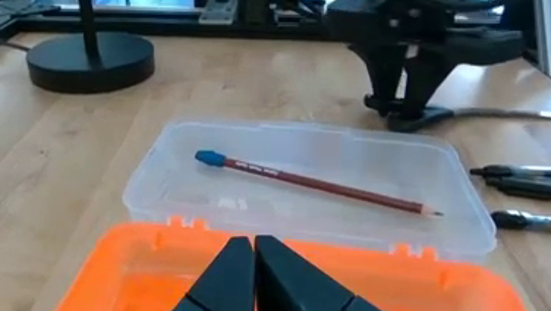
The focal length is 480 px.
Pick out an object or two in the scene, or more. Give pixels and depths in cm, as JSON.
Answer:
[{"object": "supply box", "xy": [318, 192], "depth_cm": 36.3}]

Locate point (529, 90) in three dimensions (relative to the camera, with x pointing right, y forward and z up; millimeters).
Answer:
(277, 572, 72)

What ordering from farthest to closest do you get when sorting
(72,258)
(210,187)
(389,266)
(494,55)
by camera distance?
(494,55) → (210,187) → (72,258) → (389,266)

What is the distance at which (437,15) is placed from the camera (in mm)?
383

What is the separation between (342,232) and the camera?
324 mm

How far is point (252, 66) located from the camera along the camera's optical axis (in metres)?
0.599

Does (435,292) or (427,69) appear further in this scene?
(427,69)

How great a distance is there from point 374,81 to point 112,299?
30.5cm

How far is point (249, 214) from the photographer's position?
0.330m

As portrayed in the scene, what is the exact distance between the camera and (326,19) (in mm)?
400

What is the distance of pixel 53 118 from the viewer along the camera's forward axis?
44.6 centimetres

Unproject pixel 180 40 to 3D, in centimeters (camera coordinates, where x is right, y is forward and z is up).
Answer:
(-13.8, 67.7, 16.6)

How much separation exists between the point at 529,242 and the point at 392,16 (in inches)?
7.29

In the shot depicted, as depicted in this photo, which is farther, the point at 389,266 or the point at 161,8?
the point at 161,8

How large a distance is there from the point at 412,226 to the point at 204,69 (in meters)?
0.341

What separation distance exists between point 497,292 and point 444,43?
8.12 inches

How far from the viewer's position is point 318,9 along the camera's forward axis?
72.5 cm

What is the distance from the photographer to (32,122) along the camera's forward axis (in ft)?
1.424
